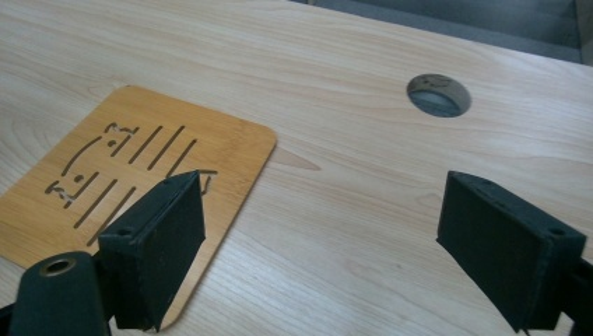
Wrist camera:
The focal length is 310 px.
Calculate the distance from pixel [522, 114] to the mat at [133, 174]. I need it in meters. 0.281 meters
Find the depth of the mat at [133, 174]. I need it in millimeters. 196 millimeters
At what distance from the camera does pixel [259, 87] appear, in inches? 9.7 inches
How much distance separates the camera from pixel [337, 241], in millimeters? 173 millimeters
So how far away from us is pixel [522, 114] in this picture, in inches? 9.0 inches
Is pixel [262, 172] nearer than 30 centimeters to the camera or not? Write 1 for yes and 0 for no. 1
